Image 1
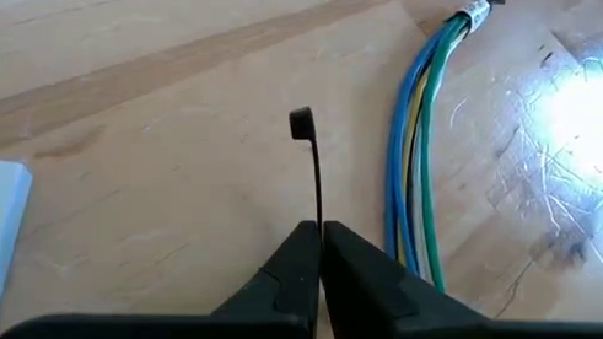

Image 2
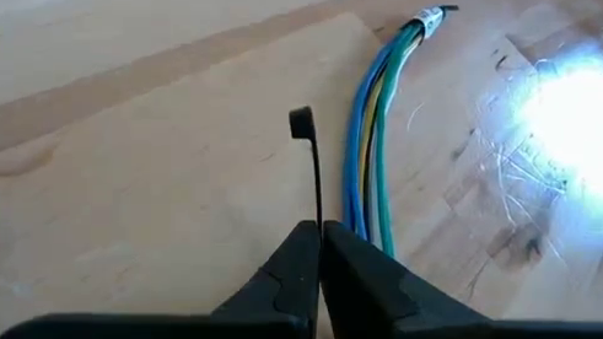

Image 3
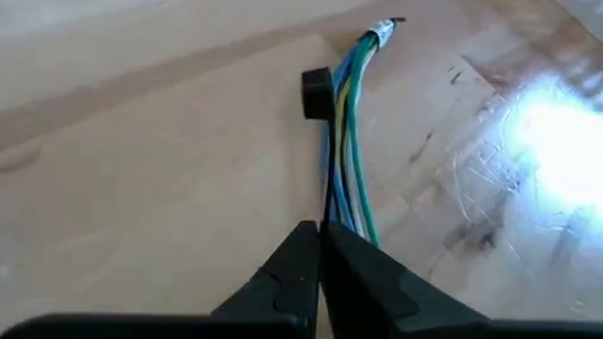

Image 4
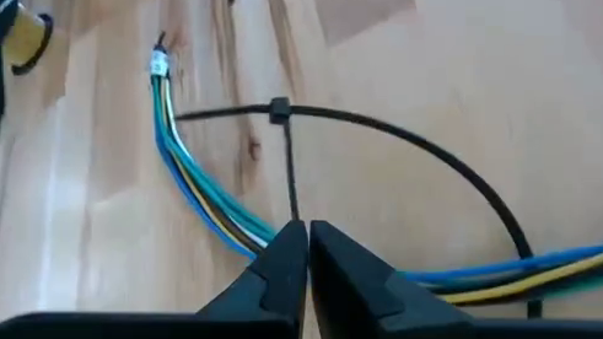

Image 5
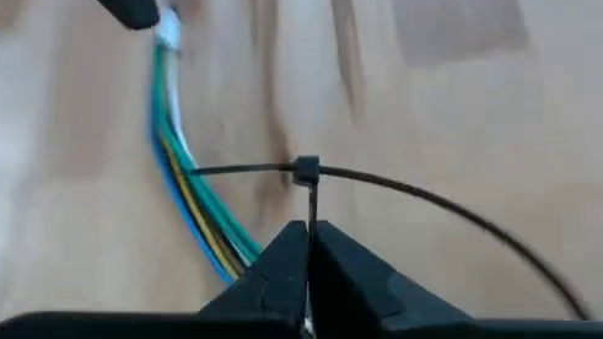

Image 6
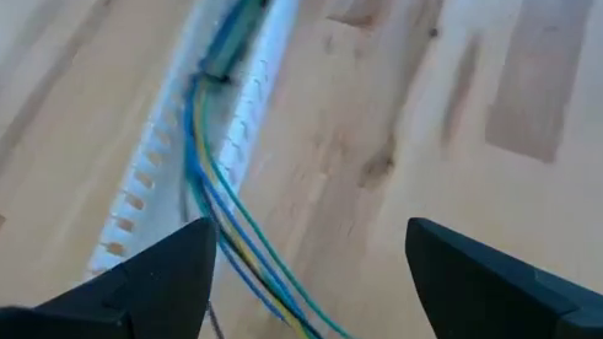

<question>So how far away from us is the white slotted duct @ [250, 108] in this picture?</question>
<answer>Depth: 27.1 centimeters.</answer>
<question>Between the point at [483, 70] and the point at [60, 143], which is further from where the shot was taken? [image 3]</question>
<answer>The point at [483, 70], by depth.</answer>
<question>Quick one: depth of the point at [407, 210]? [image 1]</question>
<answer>13.7 centimeters or so.</answer>
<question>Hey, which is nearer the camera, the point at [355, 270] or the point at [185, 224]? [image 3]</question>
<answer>That would be the point at [355, 270].</answer>
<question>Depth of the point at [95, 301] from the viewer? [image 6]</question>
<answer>Depth: 6.0 centimeters.</answer>
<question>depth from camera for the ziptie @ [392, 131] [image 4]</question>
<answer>About 16.7 centimeters.</answer>
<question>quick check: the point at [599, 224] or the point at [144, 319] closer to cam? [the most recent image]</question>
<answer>The closer one is the point at [144, 319].</answer>
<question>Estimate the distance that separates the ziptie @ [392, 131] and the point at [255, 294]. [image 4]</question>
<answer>It comes to 11.7 centimeters.</answer>
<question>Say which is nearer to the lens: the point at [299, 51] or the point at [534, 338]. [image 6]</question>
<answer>Pretty sure it's the point at [534, 338].</answer>
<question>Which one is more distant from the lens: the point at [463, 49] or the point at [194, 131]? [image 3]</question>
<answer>The point at [463, 49] is further away.</answer>
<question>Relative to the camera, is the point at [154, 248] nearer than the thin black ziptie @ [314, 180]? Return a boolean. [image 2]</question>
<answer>true</answer>
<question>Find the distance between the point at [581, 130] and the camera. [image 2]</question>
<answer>Roughly 21.4 centimeters.</answer>
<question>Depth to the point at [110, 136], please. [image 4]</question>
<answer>About 26.2 centimeters.</answer>
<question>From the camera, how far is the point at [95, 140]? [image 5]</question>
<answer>I'd estimate 18.8 centimeters.</answer>
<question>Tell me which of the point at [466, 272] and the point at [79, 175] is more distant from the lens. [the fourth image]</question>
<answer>The point at [79, 175] is the more distant one.</answer>
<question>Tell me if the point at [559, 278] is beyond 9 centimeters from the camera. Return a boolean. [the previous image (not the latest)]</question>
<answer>true</answer>
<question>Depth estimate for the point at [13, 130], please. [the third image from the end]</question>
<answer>Its depth is about 33.7 centimeters.</answer>
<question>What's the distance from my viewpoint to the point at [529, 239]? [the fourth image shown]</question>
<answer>Approximately 13.3 centimeters.</answer>
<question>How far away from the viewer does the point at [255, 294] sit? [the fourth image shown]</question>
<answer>It's 6.5 centimeters away.</answer>
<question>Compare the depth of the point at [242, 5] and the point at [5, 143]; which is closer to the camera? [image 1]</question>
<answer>It's the point at [5, 143].</answer>
